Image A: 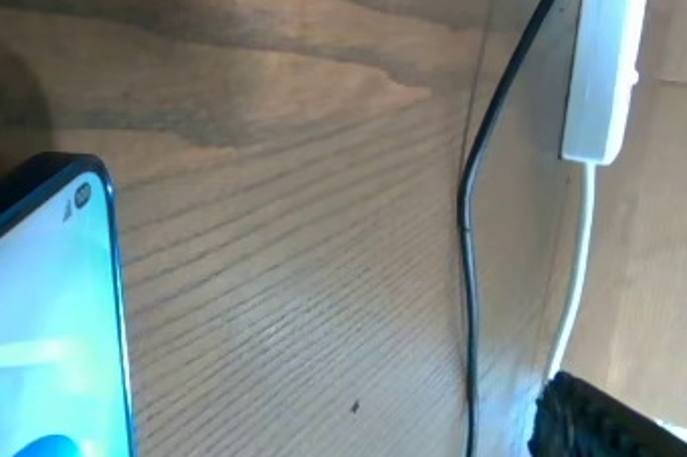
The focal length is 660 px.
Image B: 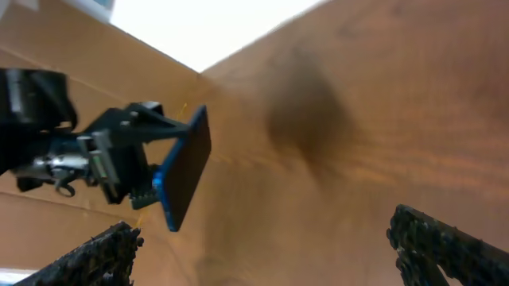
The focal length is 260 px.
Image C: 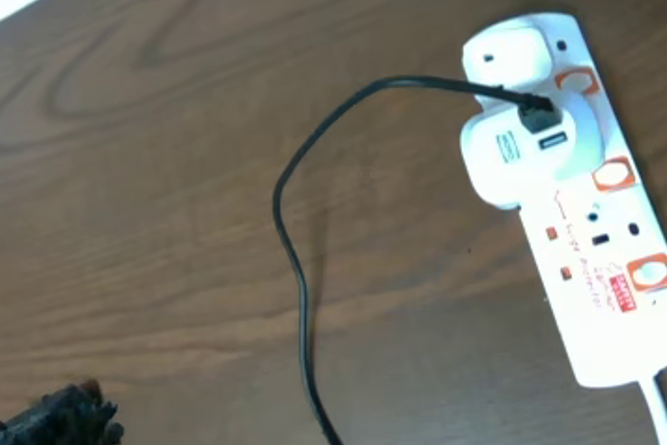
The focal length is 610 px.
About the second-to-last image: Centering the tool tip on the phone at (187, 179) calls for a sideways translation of 2.8 inches left.
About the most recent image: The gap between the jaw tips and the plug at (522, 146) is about 9.0 inches.
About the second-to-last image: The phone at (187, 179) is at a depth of 11.0 inches.
